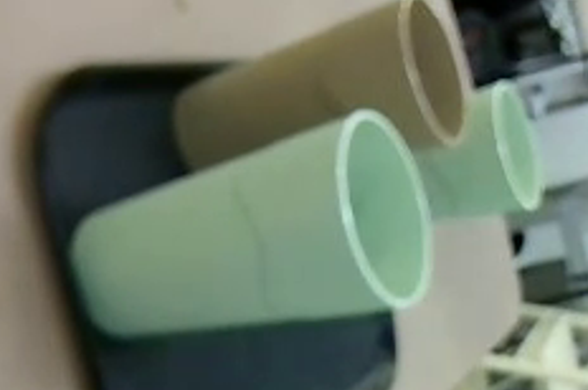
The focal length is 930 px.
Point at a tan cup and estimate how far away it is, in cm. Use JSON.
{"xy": [394, 64], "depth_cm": 46.7}
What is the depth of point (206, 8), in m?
0.594
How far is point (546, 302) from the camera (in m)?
2.323
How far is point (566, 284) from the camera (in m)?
2.358
